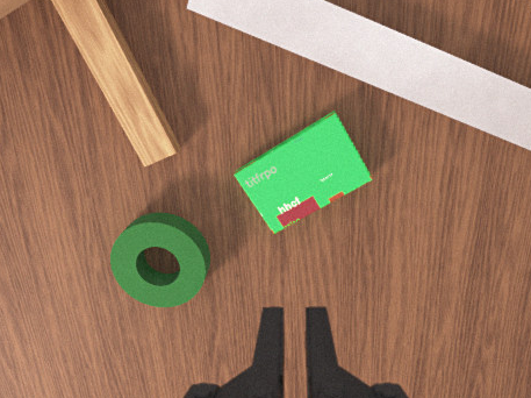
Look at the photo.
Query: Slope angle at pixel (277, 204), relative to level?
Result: 0°
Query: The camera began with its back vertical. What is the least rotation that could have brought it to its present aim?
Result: 70°
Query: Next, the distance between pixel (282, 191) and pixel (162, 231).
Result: 88mm
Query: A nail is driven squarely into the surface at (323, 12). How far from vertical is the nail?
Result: 0°
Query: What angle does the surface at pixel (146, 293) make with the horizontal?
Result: 0°
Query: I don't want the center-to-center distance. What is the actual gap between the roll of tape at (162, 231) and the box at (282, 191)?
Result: 49mm
